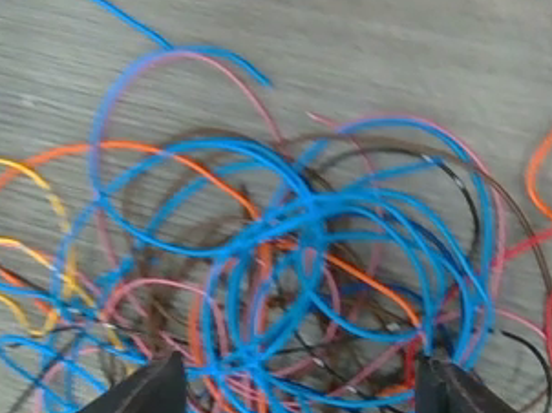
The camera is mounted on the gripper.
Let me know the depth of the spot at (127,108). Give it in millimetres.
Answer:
275 millimetres
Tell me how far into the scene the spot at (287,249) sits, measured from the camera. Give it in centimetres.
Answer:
24.8 centimetres
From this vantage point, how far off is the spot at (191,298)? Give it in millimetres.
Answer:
261 millimetres
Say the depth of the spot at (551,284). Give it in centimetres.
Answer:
22.7 centimetres
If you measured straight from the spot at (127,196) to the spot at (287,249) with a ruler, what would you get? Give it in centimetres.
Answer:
6.7 centimetres
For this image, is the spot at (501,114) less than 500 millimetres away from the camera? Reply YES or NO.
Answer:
YES
